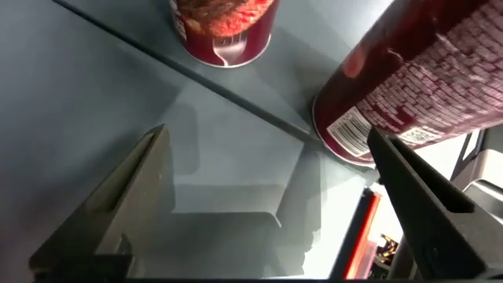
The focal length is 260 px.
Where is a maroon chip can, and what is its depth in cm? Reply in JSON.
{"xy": [224, 27], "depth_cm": 14.3}
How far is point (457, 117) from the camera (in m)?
0.096
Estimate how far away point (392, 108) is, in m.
0.110
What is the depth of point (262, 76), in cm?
18.3
